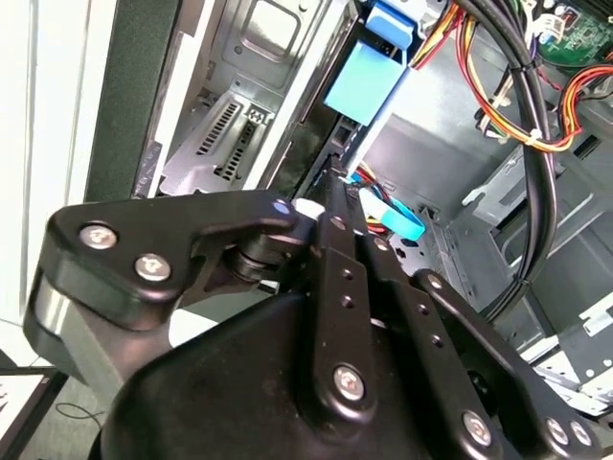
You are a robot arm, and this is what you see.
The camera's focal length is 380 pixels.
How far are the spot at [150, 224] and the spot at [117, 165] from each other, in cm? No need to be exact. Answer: 9
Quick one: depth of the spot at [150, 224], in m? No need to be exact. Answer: 0.08
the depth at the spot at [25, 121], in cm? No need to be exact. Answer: 34
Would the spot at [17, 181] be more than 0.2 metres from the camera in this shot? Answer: Yep
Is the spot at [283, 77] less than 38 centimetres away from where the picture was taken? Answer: Yep
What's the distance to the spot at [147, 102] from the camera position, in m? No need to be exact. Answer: 0.14
